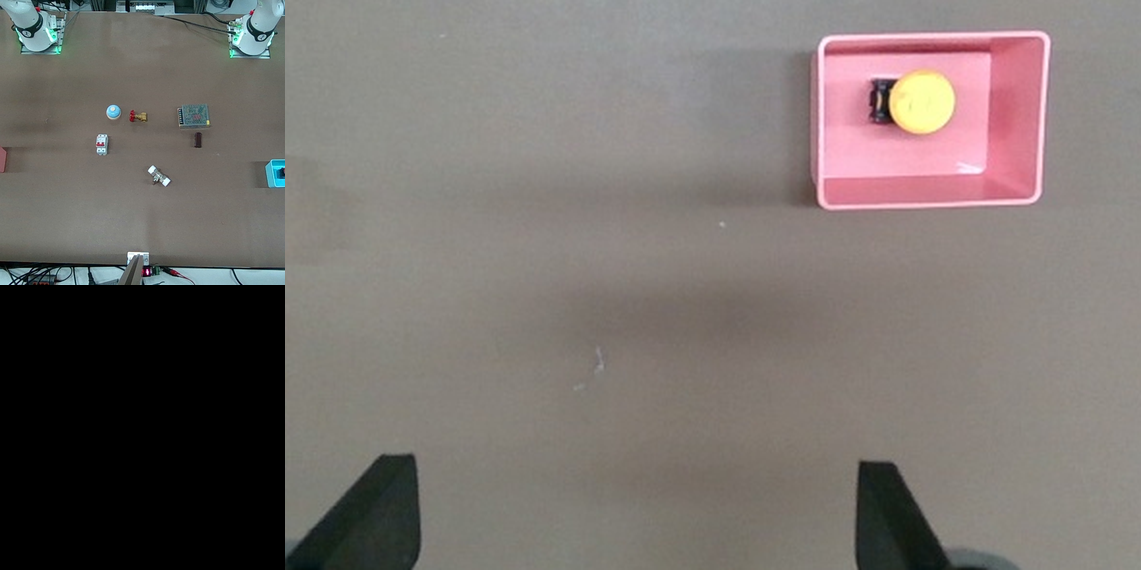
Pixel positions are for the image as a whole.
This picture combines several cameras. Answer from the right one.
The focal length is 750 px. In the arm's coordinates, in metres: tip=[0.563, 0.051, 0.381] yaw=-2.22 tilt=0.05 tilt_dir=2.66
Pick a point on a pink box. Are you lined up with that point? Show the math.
Pink box: at (1027, 118)
Spot straight below the gripper: (669, 204)
Offset right in the image ~ 0.234 m
Offset up in the image ~ 0.062 m
Image right, in the arm's axes = (cos(yaw), sin(yaw)) = (cos(-2.22), sin(-2.22)) = (-0.605, -0.797)
Image up, in the arm's axes = (-sin(yaw), cos(yaw)) = (0.797, -0.605)
Move = offset right * image right + offset up * image up = 0.234 * (-0.605, -0.797) + 0.062 * (0.797, -0.605) = (-0.092, -0.224) m
New position = tip + move = (0.563, 0.051) + (-0.092, -0.224) = (0.471, -0.173) m
Distance to move = sqrt((-0.092)**2 + (-0.224)**2) = 0.242 m
Lined up (within 0.02 m)? 0.242 >= 0.02, so no
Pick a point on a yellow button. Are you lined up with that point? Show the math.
Yellow button: at (919, 101)
Spot straight below the gripper: (669, 204)
Offset right in the image ~ 0.156 m
Offset up in the image ~ 0.074 m
Image right, in the arm's axes = (cos(yaw), sin(yaw)) = (cos(-2.22), sin(-2.22)) = (-0.605, -0.797)
Image up, in the arm's axes = (-sin(yaw), cos(yaw)) = (0.797, -0.605)
Move = offset right * image right + offset up * image up = 0.156 * (-0.605, -0.797) + 0.074 * (0.797, -0.605) = (-0.035, -0.169) m
New position = tip + move = (0.563, 0.051) + (-0.035, -0.169) = (0.528, -0.118) m
Distance to move = sqrt((-0.035)**2 + (-0.169)**2) = 0.173 m
Lined up (within 0.02 m)? 0.173 >= 0.02, so no
